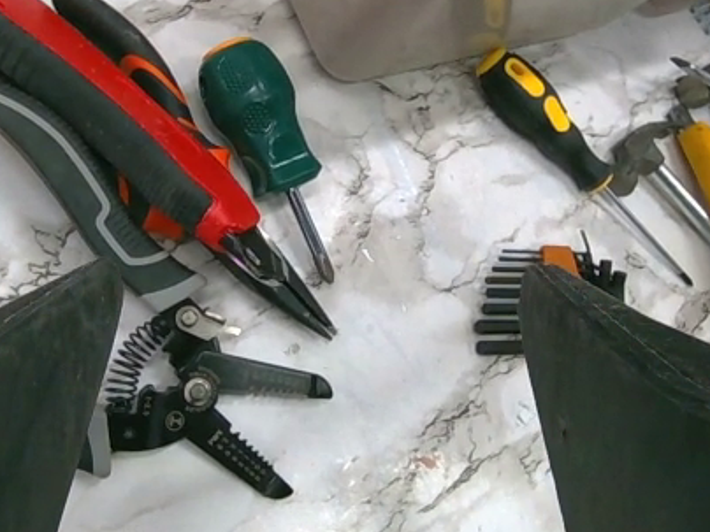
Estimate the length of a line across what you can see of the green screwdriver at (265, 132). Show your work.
Real size ~ 9.8 cm
Opposite edges: (225, 42), (331, 281)
Apparent size = sqrt((331 - 225)**2 + (281 - 42)**2) = 261 px
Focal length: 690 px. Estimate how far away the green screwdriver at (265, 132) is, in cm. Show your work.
Distance from the camera = focal length * real size / apparent size = 690 * 9.8 / 261 = 25.9 cm
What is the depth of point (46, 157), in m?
0.216
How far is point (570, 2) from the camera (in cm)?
28.7
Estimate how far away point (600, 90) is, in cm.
37.6
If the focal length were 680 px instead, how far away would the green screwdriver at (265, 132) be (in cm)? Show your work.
Distance from the camera = focal length * real size / apparent size = 680 * 9.8 / 261 = 25.5 cm
